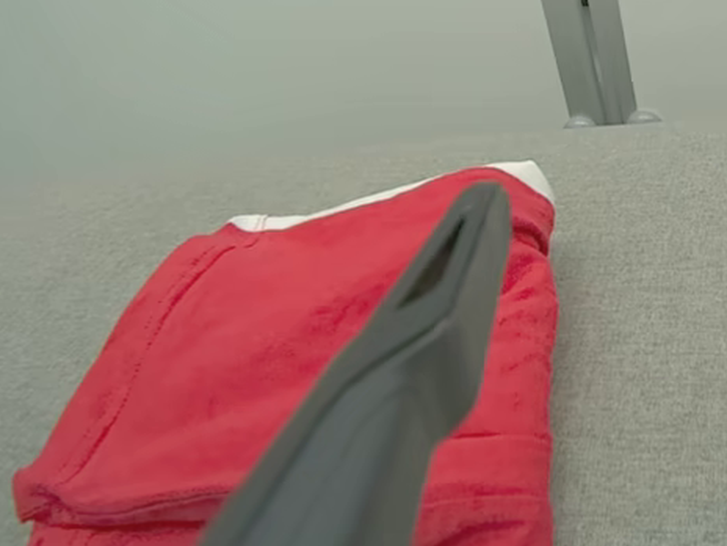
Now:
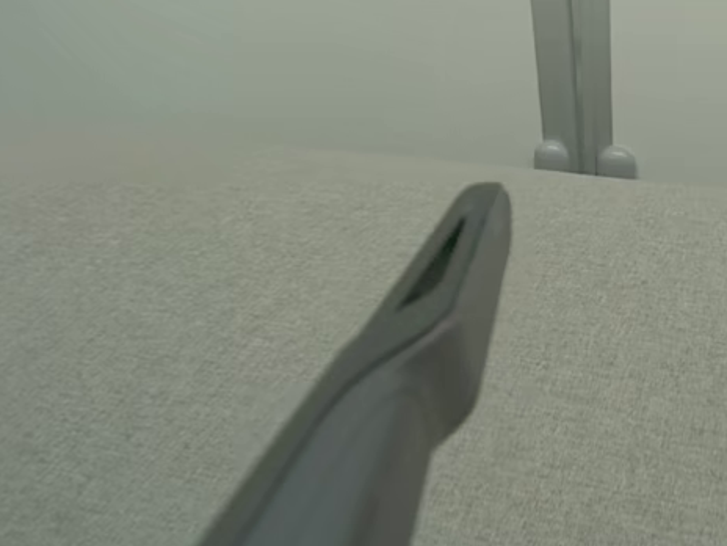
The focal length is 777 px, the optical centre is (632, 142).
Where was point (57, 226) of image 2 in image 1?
[143, 242]
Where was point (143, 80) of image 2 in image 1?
[176, 128]
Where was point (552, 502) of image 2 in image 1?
[662, 373]
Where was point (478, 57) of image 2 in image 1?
[495, 47]
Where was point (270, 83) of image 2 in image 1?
[299, 109]
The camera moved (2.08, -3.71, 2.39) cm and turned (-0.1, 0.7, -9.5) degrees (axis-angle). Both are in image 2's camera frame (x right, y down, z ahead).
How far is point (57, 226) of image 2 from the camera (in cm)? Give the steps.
Same point in image 1: (143, 242)
Lens distortion: too large to triangulate
Depth by eye ≈ 42.2 cm
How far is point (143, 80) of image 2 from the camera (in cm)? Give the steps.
Same point in image 1: (176, 128)
Lens distortion: small
Corrected for the turn = (176, 128) rotated by (0.1, -0.7, 9.5) degrees = (172, 50)
Parallax in y = 50 - 80 = -30 px
Pixels from centre = 50 - 142 = -92 px
Depth = (focal length * move down - pixels from centre * move ahead) / parallax = (777 * (-3.71) - (-92) * 2.39) / (-30) = (-2882.67 - (-219.88)) / (-30) = -2662.79 / (-30) = 88.8 cm
